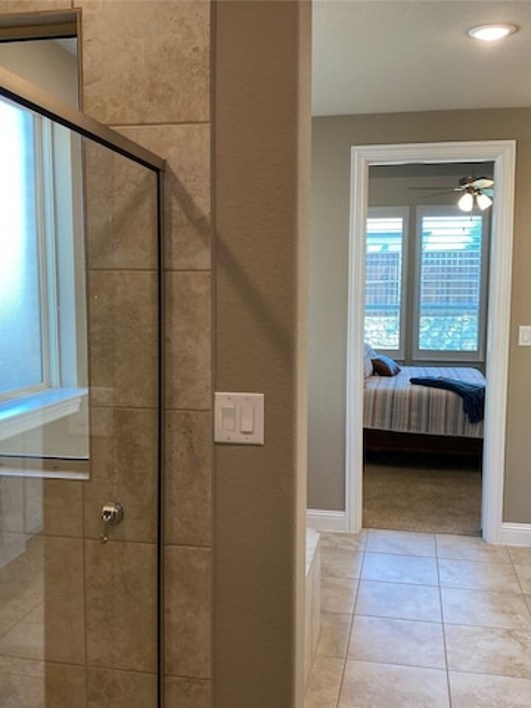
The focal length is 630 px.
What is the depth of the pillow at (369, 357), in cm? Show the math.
Endpoints: (365, 342), (365, 378)
Real size ~ 35.0 cm
Size in pixels = 378 - 342 = 36 px
Distance = focal length * real size / size in pixels = 630 * 35.0 / 36 = 612.5 cm
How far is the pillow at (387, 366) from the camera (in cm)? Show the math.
Endpoints: (372, 367), (400, 367)
Real size ~ 27.4 cm
Size in pixels = 400 - 372 = 28 px
Distance = focal length * real size / size in pixels = 630 * 27.4 / 28 = 616.5 cm
